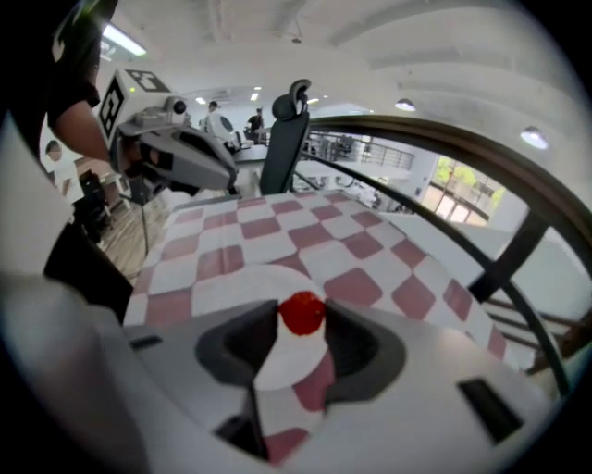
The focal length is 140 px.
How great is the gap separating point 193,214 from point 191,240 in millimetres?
126

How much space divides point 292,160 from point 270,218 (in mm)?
295

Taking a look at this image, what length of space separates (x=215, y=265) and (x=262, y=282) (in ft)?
0.312

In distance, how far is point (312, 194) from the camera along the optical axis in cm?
46.5

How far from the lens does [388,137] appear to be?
1.240ft

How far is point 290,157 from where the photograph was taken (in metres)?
0.506

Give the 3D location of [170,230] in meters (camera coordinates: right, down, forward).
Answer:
(-0.323, -0.007, 0.280)

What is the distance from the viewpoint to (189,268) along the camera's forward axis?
208mm

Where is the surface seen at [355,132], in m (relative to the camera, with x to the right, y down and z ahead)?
(0.249, -0.436, 0.500)

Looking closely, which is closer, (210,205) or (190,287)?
(190,287)

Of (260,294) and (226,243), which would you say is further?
(226,243)

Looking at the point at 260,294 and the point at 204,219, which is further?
the point at 204,219

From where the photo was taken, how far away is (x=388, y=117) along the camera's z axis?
33.4 cm

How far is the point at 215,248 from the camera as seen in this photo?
9.87 inches

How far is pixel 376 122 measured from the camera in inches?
15.21

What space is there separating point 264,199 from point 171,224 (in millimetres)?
279

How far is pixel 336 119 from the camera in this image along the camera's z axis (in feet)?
1.821
